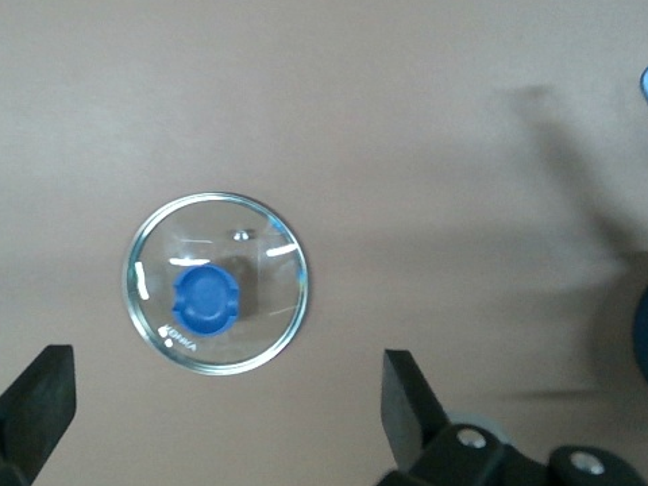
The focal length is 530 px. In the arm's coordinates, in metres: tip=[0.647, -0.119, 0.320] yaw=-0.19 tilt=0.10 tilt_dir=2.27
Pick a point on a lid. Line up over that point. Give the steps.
Lid: pixel (219, 284)
Going straight down, the gripper lands at: (278, 238)
Gap right in the image ~ -0.048 m
Gap up in the image ~ -0.031 m
Image right, in the arm's axes = (cos(yaw), sin(yaw)) = (cos(-0.19), sin(-0.19)) = (0.982, -0.189)
Image up, in the arm's axes = (-sin(yaw), cos(yaw)) = (0.189, 0.982)
Move = gap right * image right + gap up * image up = -0.048 * (0.982, -0.189) + (-0.031) * (0.189, 0.982) = (-0.053, -0.021) m
New position = tip + move = (0.647, -0.119) + (-0.053, -0.021) = (0.594, -0.140) m
Distance to move = sqrt((-0.053)**2 + (-0.021)**2) = 0.057 m
Lined up already (within 0.02 m)? 0.057 >= 0.02, so no
